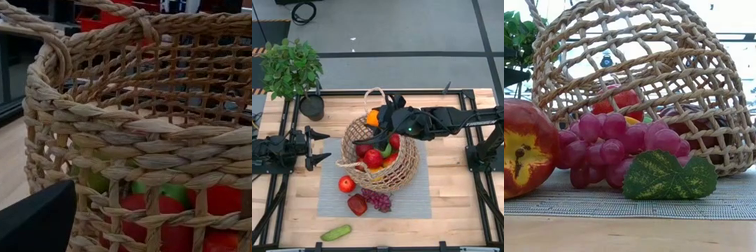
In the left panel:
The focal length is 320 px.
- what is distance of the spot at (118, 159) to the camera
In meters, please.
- 0.168 meters from the camera.
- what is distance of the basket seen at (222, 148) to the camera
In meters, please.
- 0.145 meters from the camera.
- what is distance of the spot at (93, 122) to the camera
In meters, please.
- 0.169 meters from the camera.
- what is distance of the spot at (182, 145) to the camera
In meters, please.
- 0.151 meters from the camera.
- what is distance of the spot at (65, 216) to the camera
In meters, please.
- 0.098 meters from the camera.
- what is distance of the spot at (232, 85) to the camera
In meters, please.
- 0.374 meters from the camera.
